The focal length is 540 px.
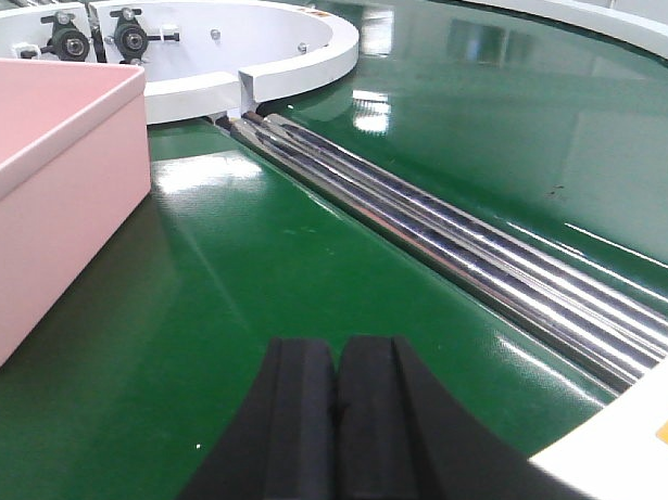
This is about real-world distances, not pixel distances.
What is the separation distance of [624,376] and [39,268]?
0.33m

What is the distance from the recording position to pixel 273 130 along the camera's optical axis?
0.59 meters

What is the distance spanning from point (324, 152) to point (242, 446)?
1.582ft

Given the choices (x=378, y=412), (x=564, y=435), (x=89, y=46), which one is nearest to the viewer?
(x=378, y=412)

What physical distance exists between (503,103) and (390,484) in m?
0.67

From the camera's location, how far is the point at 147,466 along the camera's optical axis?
0.25 metres

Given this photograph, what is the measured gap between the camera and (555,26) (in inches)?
41.59

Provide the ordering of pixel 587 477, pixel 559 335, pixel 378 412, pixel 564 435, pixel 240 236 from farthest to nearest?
1. pixel 240 236
2. pixel 559 335
3. pixel 564 435
4. pixel 587 477
5. pixel 378 412

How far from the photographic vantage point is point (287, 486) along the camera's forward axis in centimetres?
7.1

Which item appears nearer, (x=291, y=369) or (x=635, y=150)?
(x=291, y=369)

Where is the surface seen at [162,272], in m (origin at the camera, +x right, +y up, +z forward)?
(-0.115, -0.015, 0.363)

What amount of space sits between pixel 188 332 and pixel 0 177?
12.6 cm

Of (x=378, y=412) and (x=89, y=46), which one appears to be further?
(x=89, y=46)

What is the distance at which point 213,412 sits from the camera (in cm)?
27.2

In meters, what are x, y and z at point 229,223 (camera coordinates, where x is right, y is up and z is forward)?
(-0.081, 0.020, 0.416)

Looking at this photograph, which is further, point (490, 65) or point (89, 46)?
point (89, 46)

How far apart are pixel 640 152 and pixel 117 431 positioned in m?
0.54

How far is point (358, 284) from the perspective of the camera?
35.6 centimetres

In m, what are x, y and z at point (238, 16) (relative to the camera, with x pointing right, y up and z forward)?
(-0.182, 0.445, 1.016)

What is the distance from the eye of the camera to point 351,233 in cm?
41.0

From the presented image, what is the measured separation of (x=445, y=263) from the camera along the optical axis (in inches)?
15.34

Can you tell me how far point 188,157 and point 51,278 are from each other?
0.738 feet

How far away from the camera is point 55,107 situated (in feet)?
1.42
